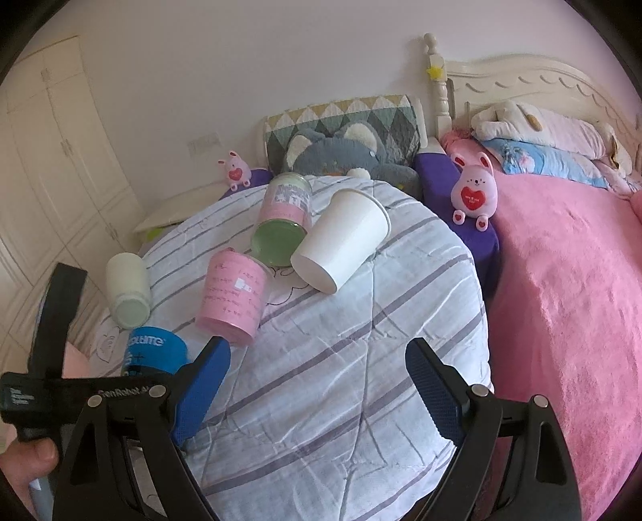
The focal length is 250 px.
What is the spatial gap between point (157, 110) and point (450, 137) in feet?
5.57

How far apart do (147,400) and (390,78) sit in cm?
124.8

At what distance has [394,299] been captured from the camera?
8.38 inches

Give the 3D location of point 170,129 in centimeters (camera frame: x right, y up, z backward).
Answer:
(-93.9, 93.8, -118.7)

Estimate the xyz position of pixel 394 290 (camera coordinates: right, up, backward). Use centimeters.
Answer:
(7.1, -1.4, -22.0)

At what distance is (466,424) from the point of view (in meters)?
0.06

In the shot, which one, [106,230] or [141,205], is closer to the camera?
[106,230]

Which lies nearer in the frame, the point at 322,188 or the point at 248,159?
the point at 322,188

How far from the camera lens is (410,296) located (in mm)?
211

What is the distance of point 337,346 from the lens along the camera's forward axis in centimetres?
19.4

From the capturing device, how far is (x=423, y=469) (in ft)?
0.37

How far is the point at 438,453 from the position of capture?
118 millimetres

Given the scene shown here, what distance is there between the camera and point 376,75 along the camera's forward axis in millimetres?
818

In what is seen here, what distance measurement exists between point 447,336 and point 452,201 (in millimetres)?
445

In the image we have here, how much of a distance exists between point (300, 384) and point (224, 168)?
96.4 cm

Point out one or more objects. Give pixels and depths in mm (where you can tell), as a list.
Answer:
- pink bed (562, 301)
- white paper cup (341, 240): 212 mm

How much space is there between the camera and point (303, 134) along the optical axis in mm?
881

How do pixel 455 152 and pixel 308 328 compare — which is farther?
pixel 455 152
